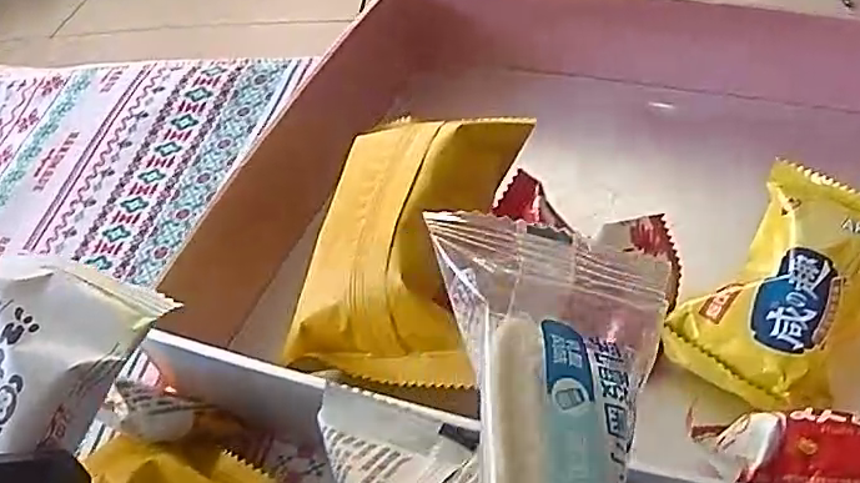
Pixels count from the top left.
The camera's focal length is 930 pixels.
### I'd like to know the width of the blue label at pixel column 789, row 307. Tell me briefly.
It's about 0.022 m across.

